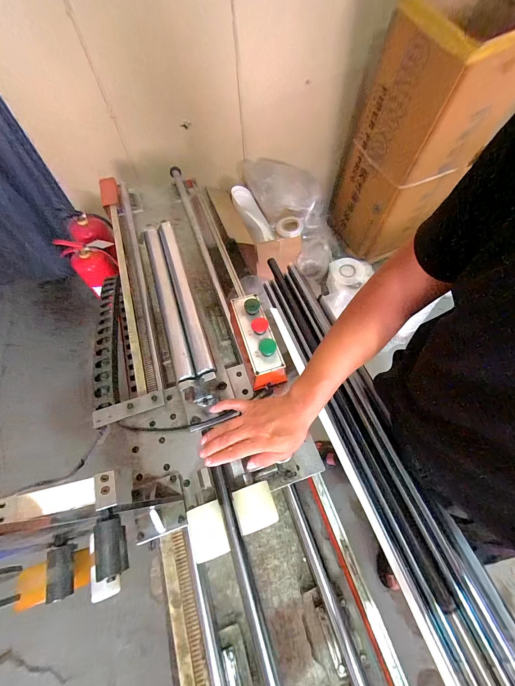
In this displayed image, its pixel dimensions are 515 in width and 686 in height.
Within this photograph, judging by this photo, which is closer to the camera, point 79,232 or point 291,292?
point 291,292

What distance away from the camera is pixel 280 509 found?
0.660 meters

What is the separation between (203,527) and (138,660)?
111.0 centimetres

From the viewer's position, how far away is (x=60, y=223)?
1.966 metres

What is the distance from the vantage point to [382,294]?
1.295 ft

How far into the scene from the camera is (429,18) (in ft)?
3.307

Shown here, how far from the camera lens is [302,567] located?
0.607 m

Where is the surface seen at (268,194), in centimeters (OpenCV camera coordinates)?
(6.5, -87.7, 167.3)

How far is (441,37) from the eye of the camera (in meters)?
1.098

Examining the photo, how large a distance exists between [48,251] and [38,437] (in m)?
1.312

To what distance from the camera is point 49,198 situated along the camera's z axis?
1.778 metres

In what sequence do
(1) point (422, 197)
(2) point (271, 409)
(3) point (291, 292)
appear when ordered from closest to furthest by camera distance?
(2) point (271, 409)
(3) point (291, 292)
(1) point (422, 197)

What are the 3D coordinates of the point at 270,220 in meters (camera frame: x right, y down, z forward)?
(0.077, -0.736, 1.691)

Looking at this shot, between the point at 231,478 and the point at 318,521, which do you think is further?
the point at 318,521

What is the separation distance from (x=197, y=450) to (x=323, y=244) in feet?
5.411

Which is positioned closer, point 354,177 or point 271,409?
point 271,409

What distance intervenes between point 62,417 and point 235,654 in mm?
1466

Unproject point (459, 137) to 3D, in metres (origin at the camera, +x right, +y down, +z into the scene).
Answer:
(0.906, -0.925, 1.270)

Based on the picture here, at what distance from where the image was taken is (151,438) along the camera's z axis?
0.653 m

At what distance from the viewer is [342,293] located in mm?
1595

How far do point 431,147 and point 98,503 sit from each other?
1731mm

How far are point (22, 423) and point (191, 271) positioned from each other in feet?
4.441

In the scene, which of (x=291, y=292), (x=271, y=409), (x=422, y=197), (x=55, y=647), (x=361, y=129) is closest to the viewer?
(x=271, y=409)
